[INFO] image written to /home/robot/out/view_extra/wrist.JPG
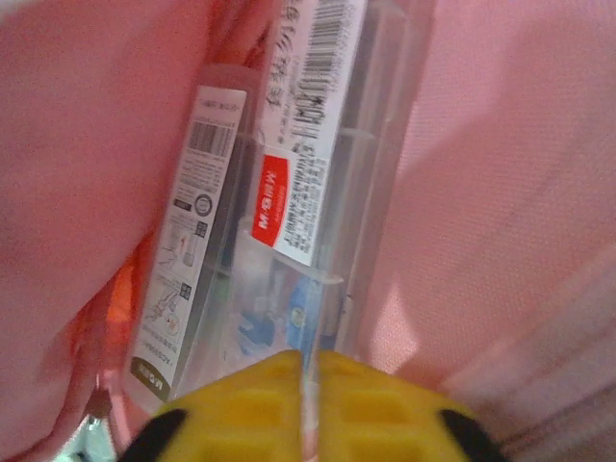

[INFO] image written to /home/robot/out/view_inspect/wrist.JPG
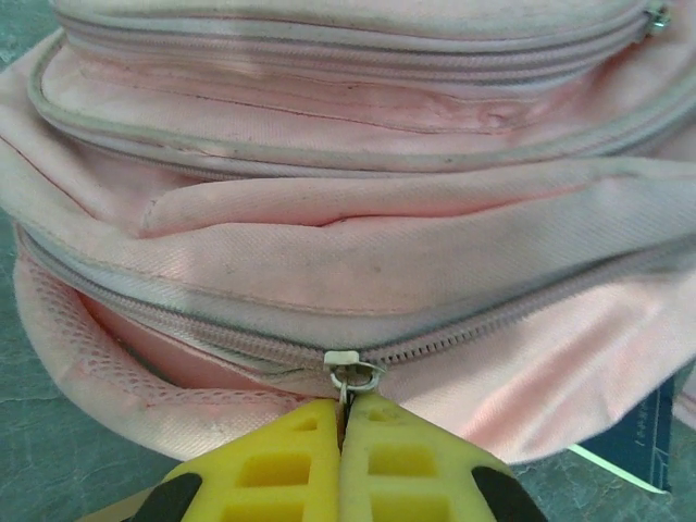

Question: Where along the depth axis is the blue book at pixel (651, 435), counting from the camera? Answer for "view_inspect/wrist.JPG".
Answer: 0.222 m or so.

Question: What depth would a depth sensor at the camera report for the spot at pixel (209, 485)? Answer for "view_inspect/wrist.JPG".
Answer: Roughly 0.060 m from the viewpoint.

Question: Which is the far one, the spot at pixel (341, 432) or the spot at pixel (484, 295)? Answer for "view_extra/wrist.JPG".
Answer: The spot at pixel (484, 295), it's more distant.

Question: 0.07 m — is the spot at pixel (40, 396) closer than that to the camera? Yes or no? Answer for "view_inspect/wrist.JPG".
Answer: no

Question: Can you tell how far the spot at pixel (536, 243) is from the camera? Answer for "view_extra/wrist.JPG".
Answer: I'd estimate 0.080 m.

